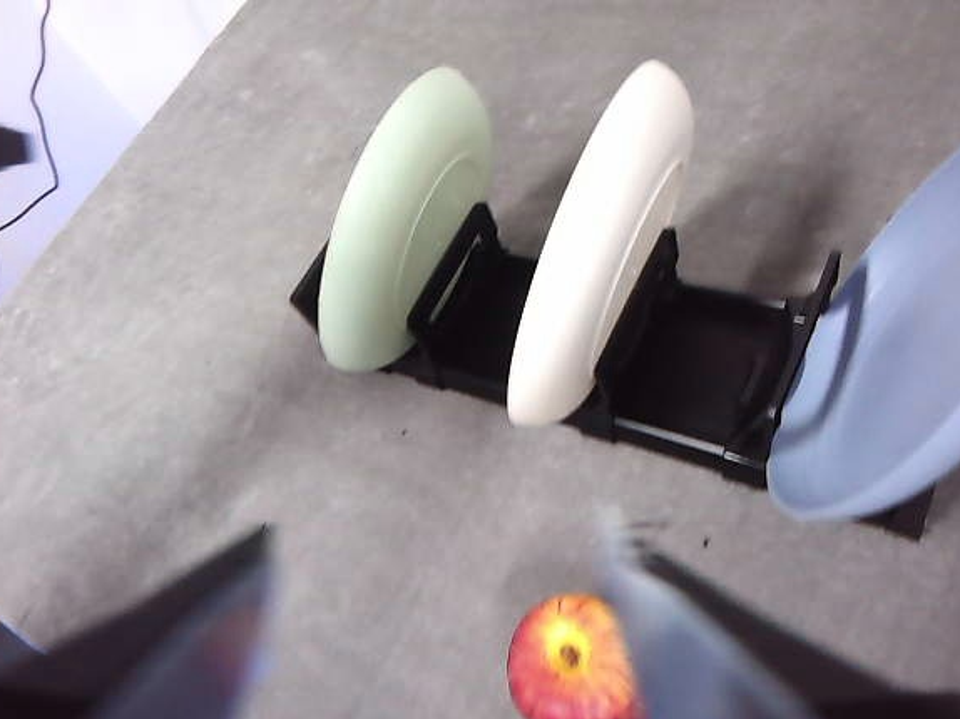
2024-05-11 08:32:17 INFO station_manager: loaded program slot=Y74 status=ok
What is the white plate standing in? A black rack
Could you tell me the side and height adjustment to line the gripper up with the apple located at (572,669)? 61 mm to the right; 176 mm down
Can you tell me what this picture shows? A gripper's blurry fingers reach over a gray surface with a red and yellow apple and a black rack holding green, white and blue dishes.
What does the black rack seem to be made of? Probably black plastic
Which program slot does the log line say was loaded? The log line says slot Y74 was loaded.
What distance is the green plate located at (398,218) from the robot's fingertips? About 313 mm
